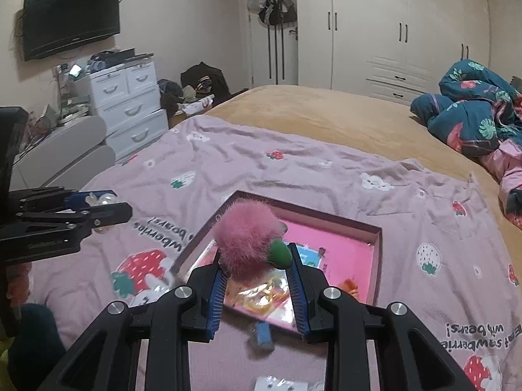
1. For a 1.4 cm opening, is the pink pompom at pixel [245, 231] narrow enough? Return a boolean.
false
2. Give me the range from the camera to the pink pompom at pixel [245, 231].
About 4.0 in.
